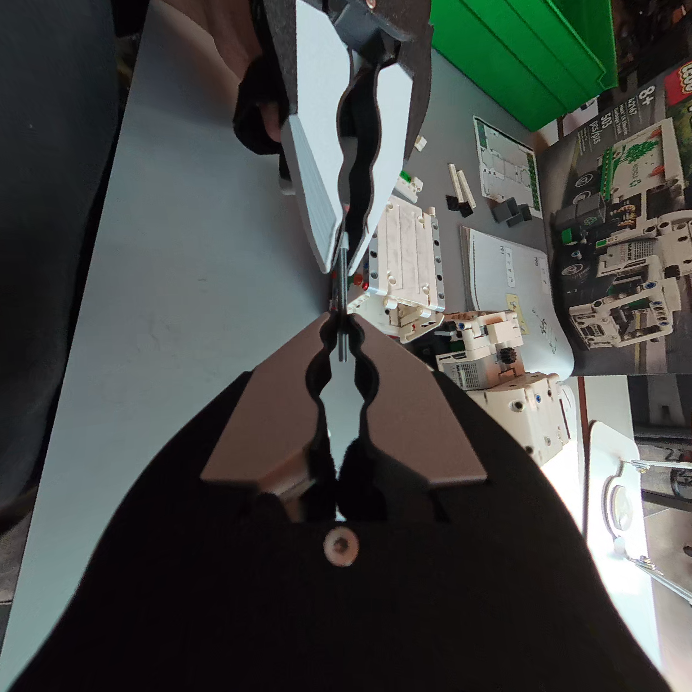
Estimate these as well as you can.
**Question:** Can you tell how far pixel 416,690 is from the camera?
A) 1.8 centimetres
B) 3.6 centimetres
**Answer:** B

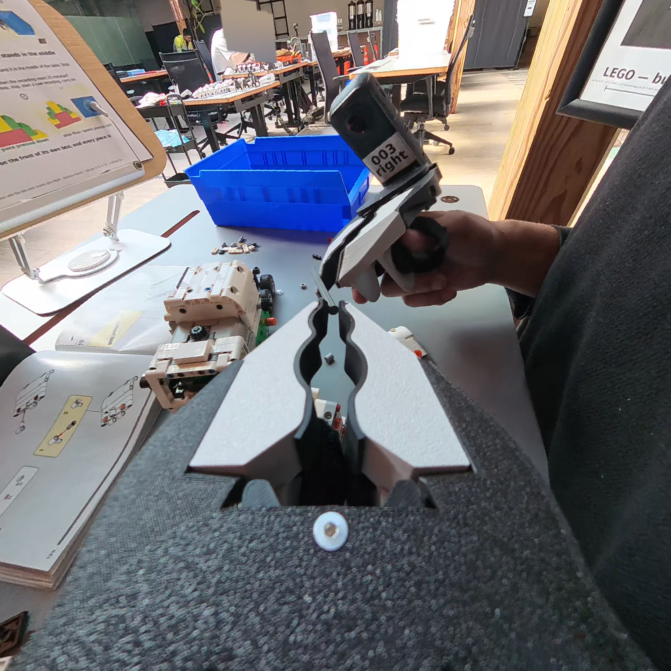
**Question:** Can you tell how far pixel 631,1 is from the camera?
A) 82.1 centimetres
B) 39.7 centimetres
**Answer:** B

